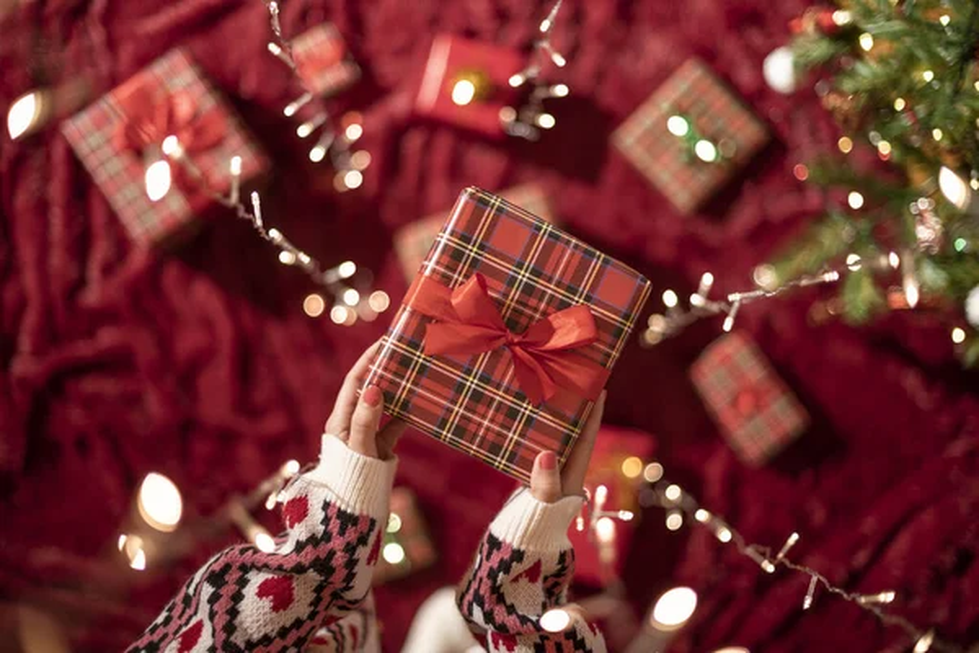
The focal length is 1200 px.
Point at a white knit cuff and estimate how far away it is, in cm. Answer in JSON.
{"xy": [536, 523], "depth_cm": 111.7}
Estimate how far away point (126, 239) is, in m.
1.482
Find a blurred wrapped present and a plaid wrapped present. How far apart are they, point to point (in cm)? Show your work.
Blurred wrapped present: pixel (162, 147), depth ≈ 140.0 cm
Plaid wrapped present: pixel (506, 335), depth ≈ 109.5 cm
Offset in the image plane ≈ 45.1 cm
Depth offset = 140.0 − 109.5 = 30.5 cm
Total distance = √(offset in the image plane² + depth offset²) = √(45.1² + 30.5²) = 54.4 cm
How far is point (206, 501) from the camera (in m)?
1.464
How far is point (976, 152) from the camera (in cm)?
115.2
